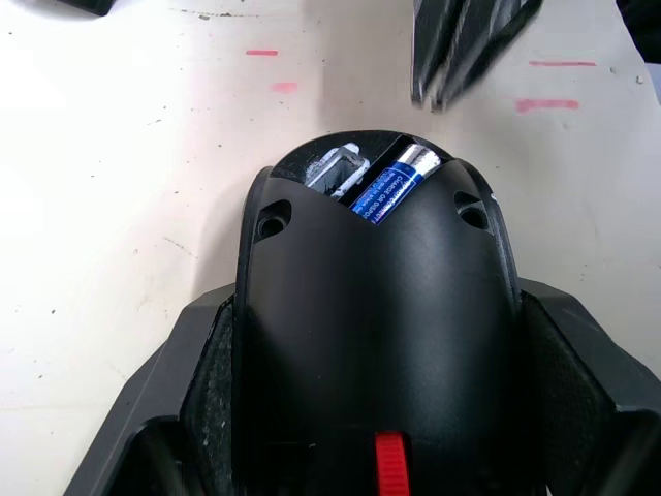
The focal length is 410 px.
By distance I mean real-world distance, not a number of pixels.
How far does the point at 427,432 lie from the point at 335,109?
0.104 m

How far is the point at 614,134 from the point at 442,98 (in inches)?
2.59

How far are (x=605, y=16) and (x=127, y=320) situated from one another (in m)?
0.196

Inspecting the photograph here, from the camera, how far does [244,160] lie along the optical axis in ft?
0.412

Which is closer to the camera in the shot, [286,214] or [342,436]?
[342,436]

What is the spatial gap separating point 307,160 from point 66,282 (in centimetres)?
7.4

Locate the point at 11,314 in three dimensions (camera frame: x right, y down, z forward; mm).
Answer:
(-85, 17, 105)

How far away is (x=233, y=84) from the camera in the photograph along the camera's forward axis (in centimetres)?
14.1

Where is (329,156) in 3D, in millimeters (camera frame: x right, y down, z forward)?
(-1, -22, 97)

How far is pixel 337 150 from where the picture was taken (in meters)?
0.098

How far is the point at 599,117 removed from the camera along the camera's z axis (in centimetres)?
12.9

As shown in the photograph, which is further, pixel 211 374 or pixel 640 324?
pixel 640 324

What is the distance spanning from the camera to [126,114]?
0.136 m

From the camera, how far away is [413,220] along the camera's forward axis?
84 millimetres

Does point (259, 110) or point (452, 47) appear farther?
point (259, 110)

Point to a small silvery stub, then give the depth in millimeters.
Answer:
(336, 171), 94 millimeters

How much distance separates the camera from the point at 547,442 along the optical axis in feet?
0.231

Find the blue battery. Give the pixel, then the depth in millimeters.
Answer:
[384,188], 89 millimeters

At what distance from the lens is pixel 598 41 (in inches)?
5.70
